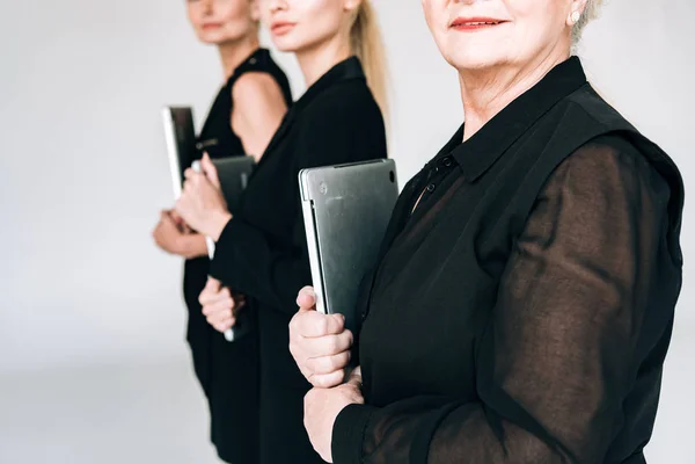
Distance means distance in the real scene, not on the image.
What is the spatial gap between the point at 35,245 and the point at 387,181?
180 inches

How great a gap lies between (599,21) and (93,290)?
3.32 metres

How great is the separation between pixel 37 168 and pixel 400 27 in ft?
7.61

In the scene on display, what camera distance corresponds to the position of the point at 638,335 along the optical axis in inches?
40.7

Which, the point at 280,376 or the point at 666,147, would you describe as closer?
the point at 280,376

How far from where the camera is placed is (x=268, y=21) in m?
2.27

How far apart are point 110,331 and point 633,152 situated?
5.03m

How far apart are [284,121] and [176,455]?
2255 millimetres

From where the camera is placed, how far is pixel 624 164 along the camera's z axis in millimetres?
1029

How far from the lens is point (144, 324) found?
5.73 m

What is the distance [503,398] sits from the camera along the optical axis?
1035mm

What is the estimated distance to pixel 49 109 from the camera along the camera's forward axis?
223 inches

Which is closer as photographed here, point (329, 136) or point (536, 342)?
point (536, 342)

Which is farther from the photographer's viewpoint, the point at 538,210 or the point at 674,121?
the point at 674,121

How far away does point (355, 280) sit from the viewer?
1565mm

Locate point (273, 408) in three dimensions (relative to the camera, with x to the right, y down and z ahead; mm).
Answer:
(-168, 405, 2174)

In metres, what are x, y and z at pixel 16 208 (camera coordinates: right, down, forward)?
(-2.00, -0.14, 5.75)

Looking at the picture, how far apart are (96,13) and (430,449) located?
5.03 meters

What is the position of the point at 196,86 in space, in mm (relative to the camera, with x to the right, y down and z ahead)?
(-901, -866, 5656)

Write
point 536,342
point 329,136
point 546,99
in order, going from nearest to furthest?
point 536,342, point 546,99, point 329,136

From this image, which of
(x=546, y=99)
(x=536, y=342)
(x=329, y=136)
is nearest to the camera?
(x=536, y=342)

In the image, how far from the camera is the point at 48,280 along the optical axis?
5.80 meters

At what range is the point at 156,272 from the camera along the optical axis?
5.85 metres
